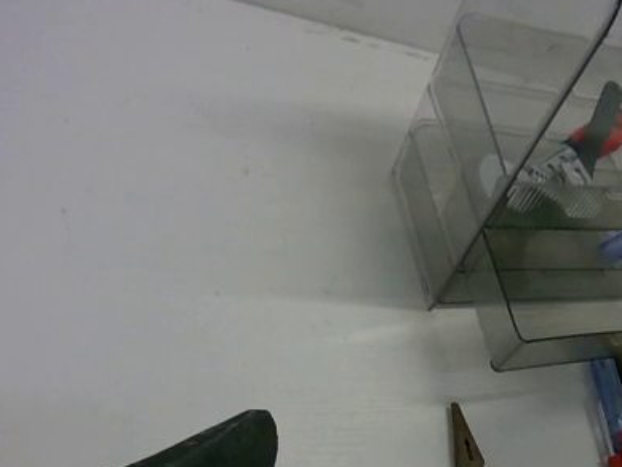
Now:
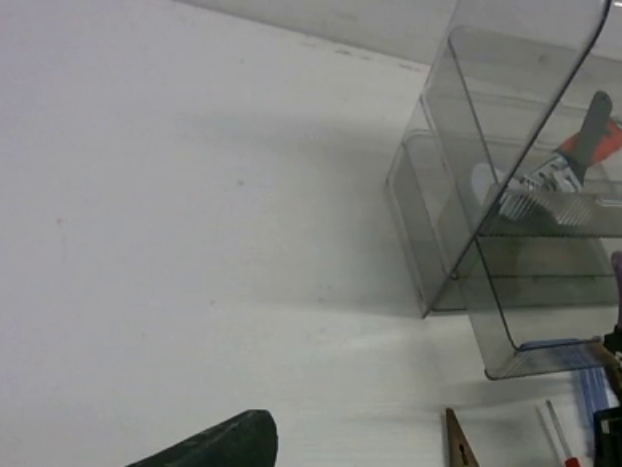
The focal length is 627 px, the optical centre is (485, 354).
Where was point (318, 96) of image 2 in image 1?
[325, 84]
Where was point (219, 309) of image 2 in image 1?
[224, 300]
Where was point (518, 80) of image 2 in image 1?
[528, 70]
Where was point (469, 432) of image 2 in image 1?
[474, 426]
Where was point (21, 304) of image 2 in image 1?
[24, 294]
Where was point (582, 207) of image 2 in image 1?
[592, 200]
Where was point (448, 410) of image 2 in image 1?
[453, 404]
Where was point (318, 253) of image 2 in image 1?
[324, 244]
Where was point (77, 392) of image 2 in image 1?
[80, 384]
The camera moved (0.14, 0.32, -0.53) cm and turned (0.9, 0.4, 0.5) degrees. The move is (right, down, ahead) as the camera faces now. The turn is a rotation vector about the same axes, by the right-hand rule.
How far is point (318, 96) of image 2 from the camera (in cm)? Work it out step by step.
Match in image 1: (325, 84)
Lens distortion: small
Corrected for the turn = (325, 84) rotated by (-0.9, -0.4, -0.5) degrees = (319, 97)
Parallax in x = 319 - 318 = 1 px, too small to triangulate
Estimated depth ~ 63.7 cm
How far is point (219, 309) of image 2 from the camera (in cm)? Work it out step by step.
Match in image 1: (224, 300)
Lens distortion: small
Corrected for the turn = (224, 300) rotated by (-0.9, -0.4, -0.5) degrees = (219, 312)
Parallax in y = 312 - 309 = 3 px, too small to triangulate
Estimated depth ~ 47.1 cm
